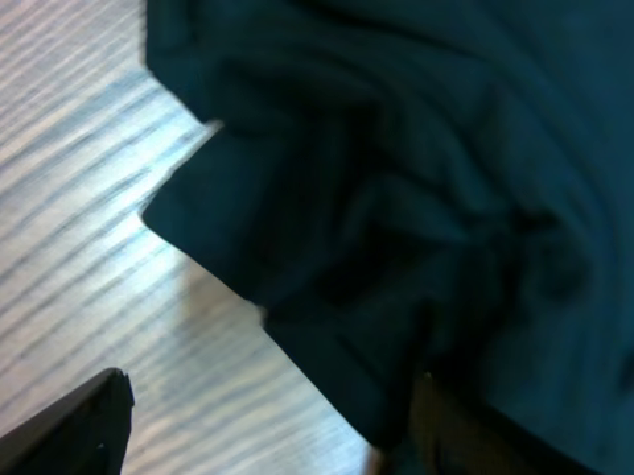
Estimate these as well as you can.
[request] Let me know whether the point at (136, 27) is farther from the camera than 330 millimetres.
[reply] Nope.
[request] What depth would a depth sensor at the camera report for the point at (534, 327) in mm?
[reply] 167 millimetres from the camera.
[request] From where this photo was taken, how far away is the point at (274, 25) in mm?
[reply] Estimated at 151 millimetres.
[request] What's the depth of the point at (15, 296) in this frame in mm?
[reply] Roughly 159 millimetres.
[request] Now determine: the point at (612, 199) or the point at (399, 83), which is farther from the camera?
[reply] Looks like the point at (612, 199).
